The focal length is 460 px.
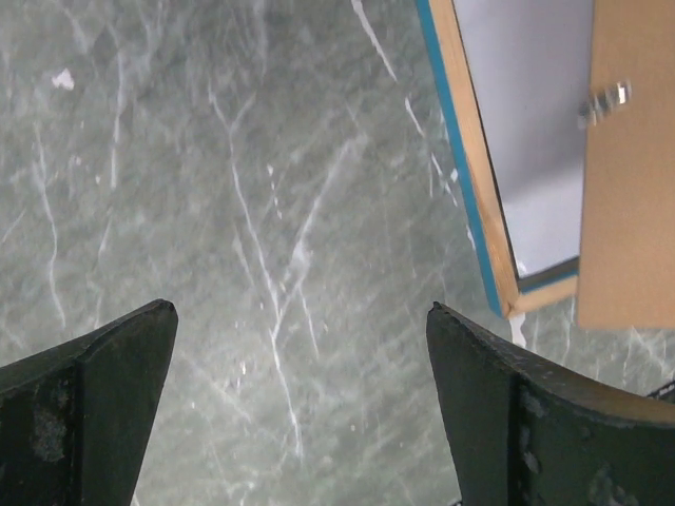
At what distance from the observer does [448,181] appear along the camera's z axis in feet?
1.060

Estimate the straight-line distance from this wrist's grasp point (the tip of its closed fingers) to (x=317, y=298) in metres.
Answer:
0.181

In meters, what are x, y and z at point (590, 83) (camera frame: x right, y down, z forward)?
(0.107, -0.072, 0.197)

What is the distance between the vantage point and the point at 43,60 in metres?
0.265

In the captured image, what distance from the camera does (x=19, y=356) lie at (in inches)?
12.03

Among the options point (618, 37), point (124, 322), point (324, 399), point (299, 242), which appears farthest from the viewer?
point (324, 399)

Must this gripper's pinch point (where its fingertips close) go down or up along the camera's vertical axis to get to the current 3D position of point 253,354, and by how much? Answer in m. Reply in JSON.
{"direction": "down", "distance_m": 0.056}

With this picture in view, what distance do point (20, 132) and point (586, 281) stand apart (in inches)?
13.10

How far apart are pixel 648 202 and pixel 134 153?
11.11 inches

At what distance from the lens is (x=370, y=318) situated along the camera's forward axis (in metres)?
0.339

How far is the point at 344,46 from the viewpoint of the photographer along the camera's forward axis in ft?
0.953

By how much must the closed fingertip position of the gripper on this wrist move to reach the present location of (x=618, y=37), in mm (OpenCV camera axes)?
(127, -106, 40)

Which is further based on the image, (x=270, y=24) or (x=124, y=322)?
(x=270, y=24)

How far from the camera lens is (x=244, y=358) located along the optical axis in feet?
1.088

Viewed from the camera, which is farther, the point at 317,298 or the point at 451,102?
the point at 317,298

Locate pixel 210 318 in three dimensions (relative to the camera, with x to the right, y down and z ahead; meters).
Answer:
(-0.091, 0.047, 0.320)

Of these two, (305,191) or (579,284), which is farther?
(305,191)

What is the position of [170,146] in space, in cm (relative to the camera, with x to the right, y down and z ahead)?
(-10.8, -6.9, 28.8)

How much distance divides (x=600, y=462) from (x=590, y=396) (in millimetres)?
19

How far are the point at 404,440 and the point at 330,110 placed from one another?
0.263 m

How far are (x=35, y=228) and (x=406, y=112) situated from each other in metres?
0.256

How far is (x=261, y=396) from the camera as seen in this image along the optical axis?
0.341m

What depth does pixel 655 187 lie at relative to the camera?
203 millimetres

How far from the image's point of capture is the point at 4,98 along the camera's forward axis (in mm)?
266

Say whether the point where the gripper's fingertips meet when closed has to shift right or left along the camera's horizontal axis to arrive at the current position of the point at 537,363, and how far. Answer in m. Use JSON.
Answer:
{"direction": "right", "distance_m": 0.055}

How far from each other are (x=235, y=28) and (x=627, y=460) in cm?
29.2

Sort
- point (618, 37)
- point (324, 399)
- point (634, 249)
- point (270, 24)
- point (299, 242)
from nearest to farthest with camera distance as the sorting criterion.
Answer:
point (618, 37) < point (634, 249) < point (270, 24) < point (299, 242) < point (324, 399)
